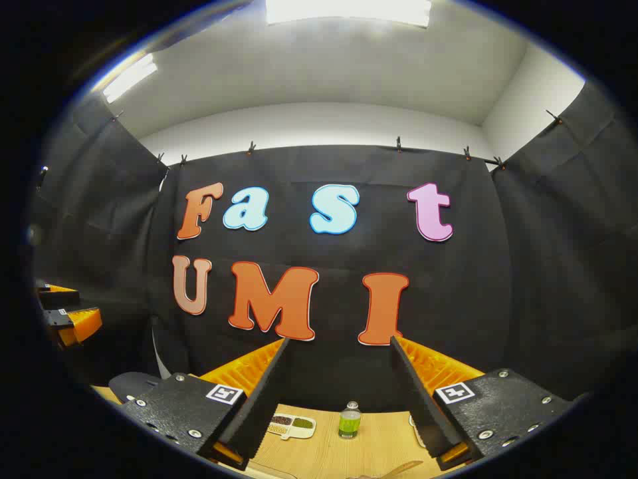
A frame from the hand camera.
Report the depth value at pixel (368, 392). Reply in plain English. -> Approximately 58.9 cm.
Report the depth value at pixel (371, 304). Reply in plain English. -> Approximately 70.0 cm.
Report the depth value at pixel (455, 233). Reply in plain English. -> Approximately 72.6 cm.
Report the depth value at pixel (266, 343). Reply in plain English. -> Approximately 71.1 cm.
Report the depth value at pixel (274, 243). Reply in plain English. -> Approximately 81.9 cm.
Report the depth value at pixel (464, 103). Reply in plain English. -> Approximately 148.8 cm.
